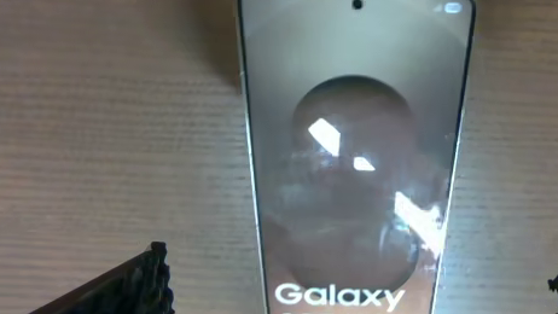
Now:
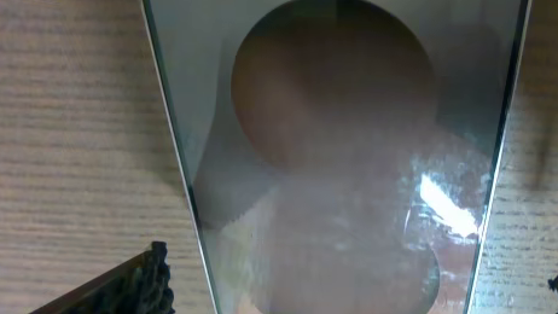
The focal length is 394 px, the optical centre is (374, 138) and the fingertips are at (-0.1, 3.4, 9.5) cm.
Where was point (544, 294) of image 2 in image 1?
[490, 264]
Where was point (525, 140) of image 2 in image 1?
[470, 159]
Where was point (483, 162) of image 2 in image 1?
[444, 171]
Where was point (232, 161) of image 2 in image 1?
[285, 173]
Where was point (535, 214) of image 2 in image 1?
[480, 207]
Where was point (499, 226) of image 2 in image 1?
[457, 216]
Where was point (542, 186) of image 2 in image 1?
[483, 189]
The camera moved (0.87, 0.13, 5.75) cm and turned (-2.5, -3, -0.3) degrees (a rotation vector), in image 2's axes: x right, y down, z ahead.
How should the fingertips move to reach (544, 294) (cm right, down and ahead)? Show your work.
In image 1: (490, 264)
Lens distortion: small
With the camera's turn undone = (490, 264) rotated by (2.5, 3, 0.3) degrees = (510, 248)
Parallax in y = 248 − 294 = -46 px
Pixels from centre = 248 − 138 = 110 px
Depth = (focal length × move down − pixels from centre × move ahead) / parallax = (394 × 0.13 − 110 × 5.75) / (-46) = (51.22 − 632.5) / (-46) = -581.28 / (-46) = 12.6 cm
Right of the camera = (x − centre x) × depth / focal length = (544 − 374) × 12.6 / 394 = 5.4 cm
Down from the camera = (y − centre y) × depth / focal length = (294 − 138) × 12.6 / 394 = 5.0 cm
From the fingertips = (right, down, depth) − fingertips = (5.4, 5.0, 12.6) − (-0.1, 3.4, 9.5) = (5.5, 1.6, 3.1) cm
Is that point where the fingertips would close? no
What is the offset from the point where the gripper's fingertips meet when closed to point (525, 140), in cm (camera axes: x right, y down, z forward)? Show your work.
In image 1: (470, 159)
Lens distortion: small
With the camera's turn undone = (470, 159) rotated by (2.5, 3, 0.3) degrees = (492, 143)
Parallax in x = 492 − 525 = -33 px
Pixels from centre = 492 − 374 = 118 px
Depth = (focal length × move right − pixels from centre × move ahead) / parallax = (394 × 0.87 − 118 × 5.75) / (-33) = (342.78 − 678.5) / (-33) = -335.72 / (-33) = 10.2 cm
Right of the camera = (x − centre x) × depth / focal length = (525 − 374) × 10.2 / 394 = 3.9 cm
Down from the camera = (y − centre y) × depth / focal length = (140 − 138) × 10.2 / 394 = 0.1 cm
From the fingertips = (right, down, depth) − fingertips = (3.9, 0.1, 10.2) − (-0.1, 3.4, 9.5) = (4.0, -3.3, 0.7) cm
Is that point where the fingertips would close? no
